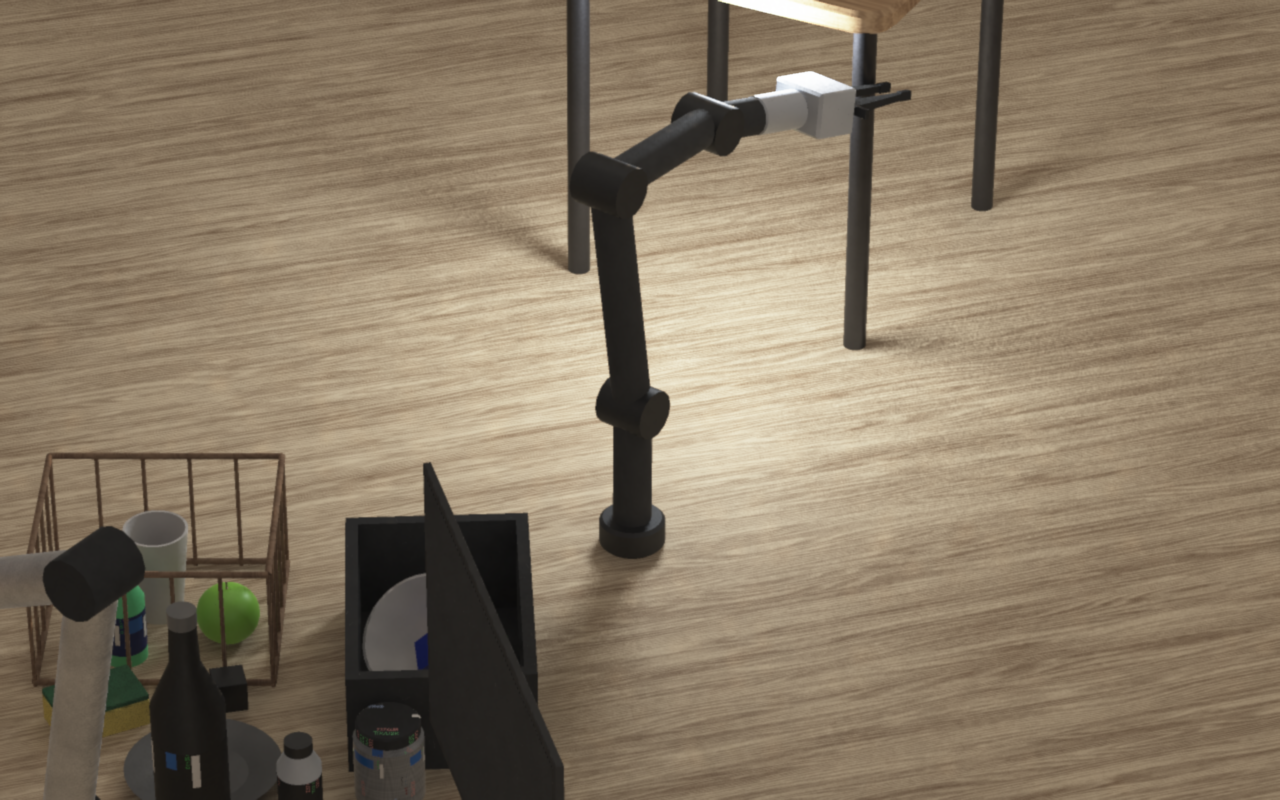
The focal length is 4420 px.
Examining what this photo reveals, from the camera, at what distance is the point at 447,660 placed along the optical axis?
4335 mm

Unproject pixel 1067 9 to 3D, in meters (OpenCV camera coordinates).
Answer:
(0.591, -0.540, 6.113)

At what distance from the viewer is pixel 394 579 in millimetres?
4868

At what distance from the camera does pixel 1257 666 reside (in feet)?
15.795

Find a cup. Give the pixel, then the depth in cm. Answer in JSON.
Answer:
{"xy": [160, 555], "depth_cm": 481.1}

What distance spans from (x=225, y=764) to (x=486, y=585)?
51.1 cm

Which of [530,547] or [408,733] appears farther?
[530,547]

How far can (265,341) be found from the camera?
5.371 metres

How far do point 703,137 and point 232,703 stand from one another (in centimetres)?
81.7

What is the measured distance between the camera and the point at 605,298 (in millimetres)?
4798

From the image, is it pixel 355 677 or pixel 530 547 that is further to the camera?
pixel 530 547

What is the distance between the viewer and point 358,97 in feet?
19.329

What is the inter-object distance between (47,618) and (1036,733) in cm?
109.2

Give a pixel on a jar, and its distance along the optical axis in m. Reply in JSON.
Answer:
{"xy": [389, 753], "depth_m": 4.543}

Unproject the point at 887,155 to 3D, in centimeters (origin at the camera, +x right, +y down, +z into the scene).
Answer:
(32.3, -31.9, 576.5)

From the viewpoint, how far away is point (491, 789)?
4.209 meters

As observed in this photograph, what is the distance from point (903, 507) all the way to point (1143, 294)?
572mm

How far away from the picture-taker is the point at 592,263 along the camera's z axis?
18.143ft

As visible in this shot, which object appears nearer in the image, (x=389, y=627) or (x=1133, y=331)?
(x=389, y=627)
